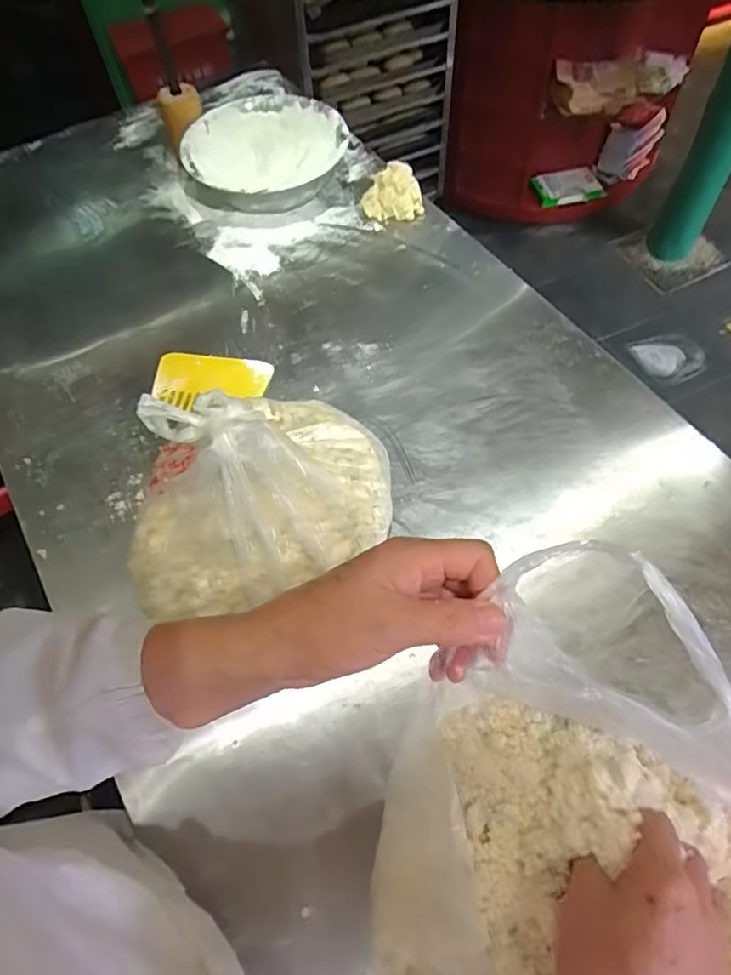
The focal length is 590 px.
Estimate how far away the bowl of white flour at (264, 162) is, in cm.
102.5
